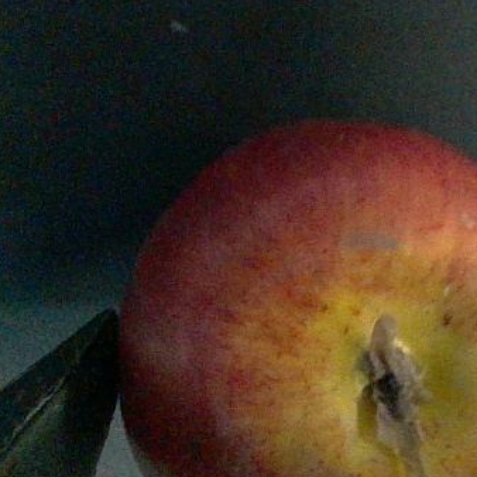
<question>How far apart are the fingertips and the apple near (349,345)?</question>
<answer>2.9 centimetres.</answer>
